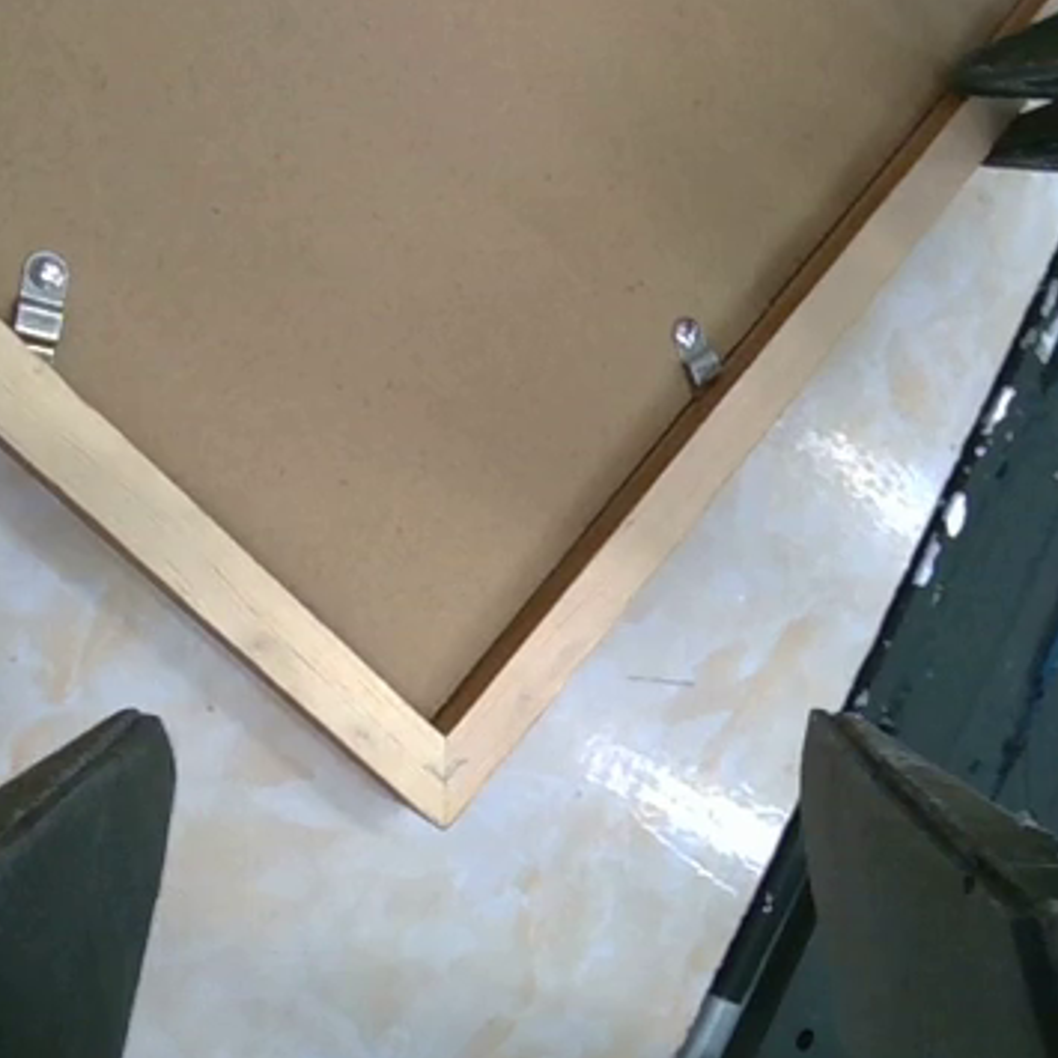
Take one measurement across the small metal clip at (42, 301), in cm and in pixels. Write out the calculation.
Physical size ≈ 1.7 cm
Edges: (33, 347), (53, 253)
Size in pixels = √((53 - 33)² + (347 - 253)²) = 96 px
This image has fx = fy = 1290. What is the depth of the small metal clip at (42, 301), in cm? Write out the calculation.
Distance from the camera = focal length · physical size / size in pixels = 1290 · 1.7 / 96 = 22.8 cm
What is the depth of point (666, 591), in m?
0.316
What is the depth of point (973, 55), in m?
0.315
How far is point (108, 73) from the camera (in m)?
0.232
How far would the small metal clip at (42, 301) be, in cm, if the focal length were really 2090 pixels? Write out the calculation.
Distance from the camera = focal length · physical size / size in pixels = 2090 · 1.7 / 96 = 37.0 cm
